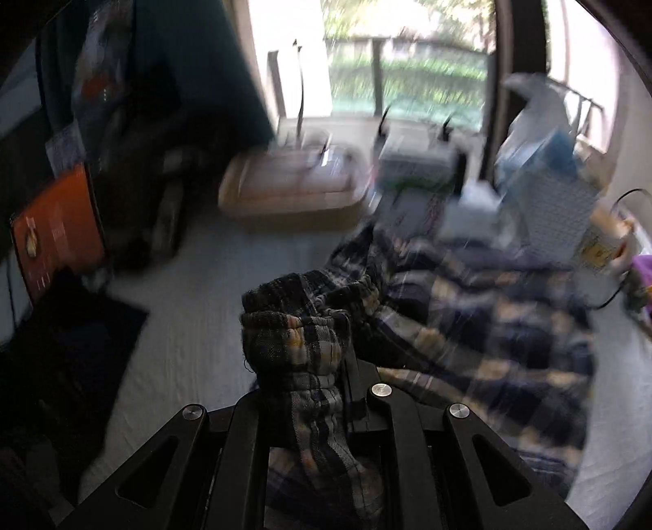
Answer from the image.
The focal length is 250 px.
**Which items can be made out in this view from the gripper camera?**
Plaid cloth, black gripper, containers, plastic bag, window

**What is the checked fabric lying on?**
A pale, whitish surface

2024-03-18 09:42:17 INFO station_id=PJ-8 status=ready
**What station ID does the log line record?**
The log line records station ID PJ-8.

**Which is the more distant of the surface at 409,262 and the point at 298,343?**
surface at 409,262

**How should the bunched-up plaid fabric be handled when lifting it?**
Grip a fold firmly and lift slowly so the loose part doesn't drag or snag on nearby things.

